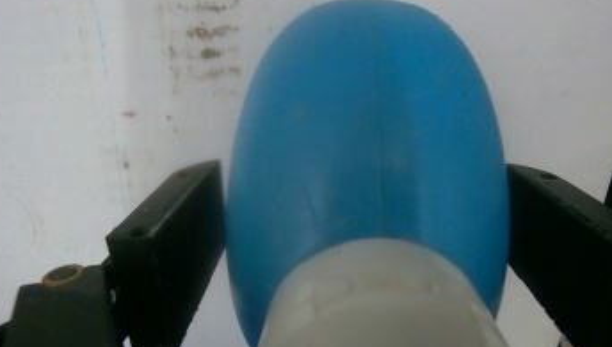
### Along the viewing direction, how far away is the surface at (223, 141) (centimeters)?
about 23.0 cm

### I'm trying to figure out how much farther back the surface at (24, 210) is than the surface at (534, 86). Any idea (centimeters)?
about 4.5 cm

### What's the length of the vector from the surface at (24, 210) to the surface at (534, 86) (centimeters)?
about 31.9 cm

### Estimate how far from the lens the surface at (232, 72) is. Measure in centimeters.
about 21.6 cm

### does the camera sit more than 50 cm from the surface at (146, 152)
no

